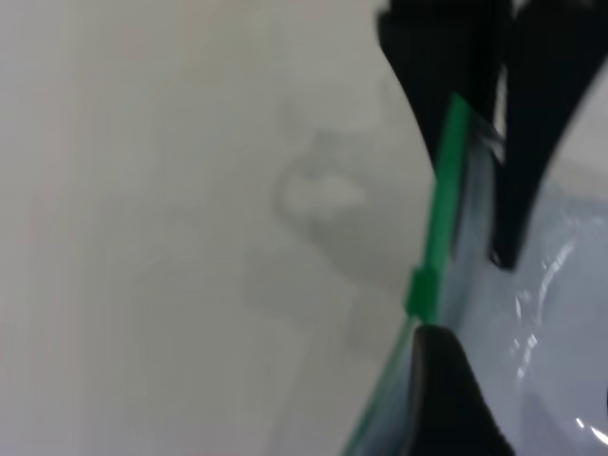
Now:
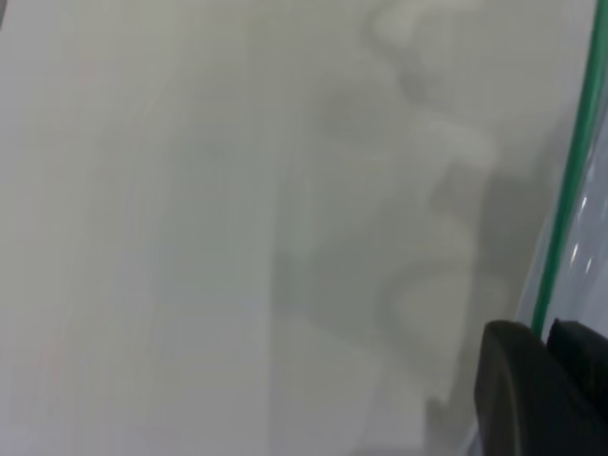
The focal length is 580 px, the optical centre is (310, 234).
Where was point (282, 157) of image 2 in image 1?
[175, 304]
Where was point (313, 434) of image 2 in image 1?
out of view
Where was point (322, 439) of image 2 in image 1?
out of view
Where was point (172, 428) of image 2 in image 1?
out of view
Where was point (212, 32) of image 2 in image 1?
[87, 178]
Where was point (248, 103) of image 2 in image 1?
[134, 249]
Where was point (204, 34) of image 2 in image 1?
[80, 181]
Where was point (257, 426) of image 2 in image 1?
out of view
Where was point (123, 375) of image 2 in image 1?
out of view
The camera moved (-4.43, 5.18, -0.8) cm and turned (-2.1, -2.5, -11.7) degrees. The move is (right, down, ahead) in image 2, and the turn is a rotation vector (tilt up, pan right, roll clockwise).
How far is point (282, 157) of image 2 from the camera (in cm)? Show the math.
In image 1: (175, 304)
Lens distortion: small
Without the rotation = (175, 304) rotated by (2.1, 2.5, 11.7) degrees = (193, 256)
Shift in y = 256 - 157 = 99 px
Pixels from centre = 256 - 234 = 22 px
Depth = (focal length * move down - pixels from centre * move ahead) / shift = (580 * 5.18 - 22 * (-0.8)) / 99 = (3004.4 - (-17.6)) / 99 = 3022 / 99 = 30.5 cm
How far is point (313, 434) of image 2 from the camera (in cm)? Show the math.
In image 1: out of view, so can't triangulate
Depth ≈ 23.9 cm
